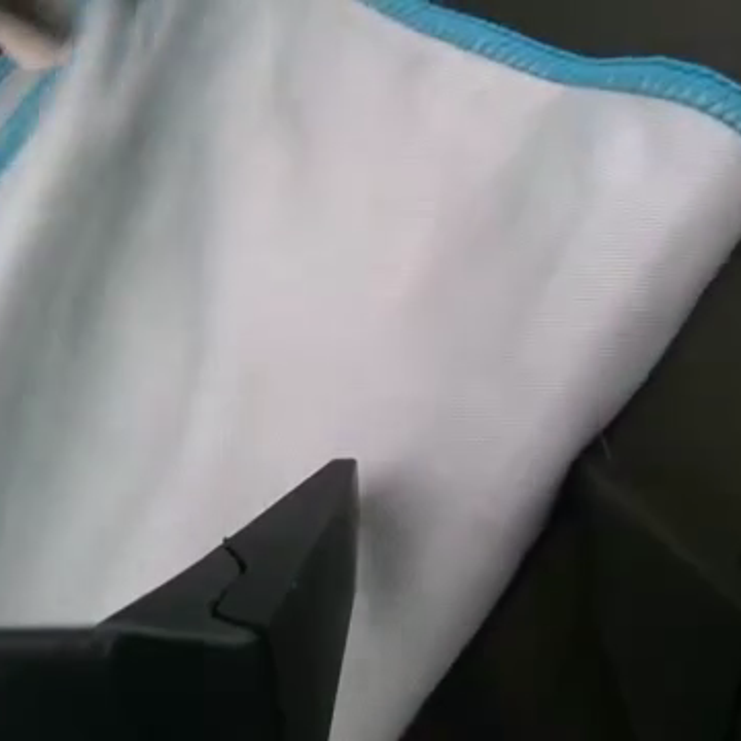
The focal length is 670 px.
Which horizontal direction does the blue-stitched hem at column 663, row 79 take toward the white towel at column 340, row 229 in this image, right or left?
left
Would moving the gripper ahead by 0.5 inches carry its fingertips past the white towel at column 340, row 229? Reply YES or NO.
NO
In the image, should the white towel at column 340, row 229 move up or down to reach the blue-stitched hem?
up
